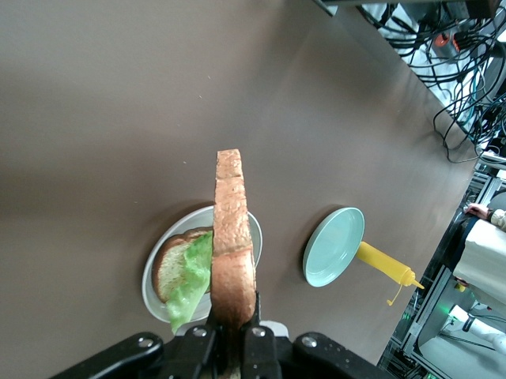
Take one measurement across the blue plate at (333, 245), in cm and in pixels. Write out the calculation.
Real size ≈ 19.3 cm
Opposite edges: (308, 282), (357, 209)
Size in pixels = √((357 - 308)² + (282 - 209)²) = 88 px
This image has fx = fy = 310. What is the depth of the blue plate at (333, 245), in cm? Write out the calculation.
Distance from the camera = focal length × real size / size in pixels = 310 × 19.3 / 88 = 68.0 cm
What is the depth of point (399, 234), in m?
0.984
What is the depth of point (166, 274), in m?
0.410
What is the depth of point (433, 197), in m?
1.063
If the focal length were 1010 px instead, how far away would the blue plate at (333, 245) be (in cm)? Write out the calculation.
Distance from the camera = focal length × real size / size in pixels = 1010 × 19.3 / 88 = 221.5 cm
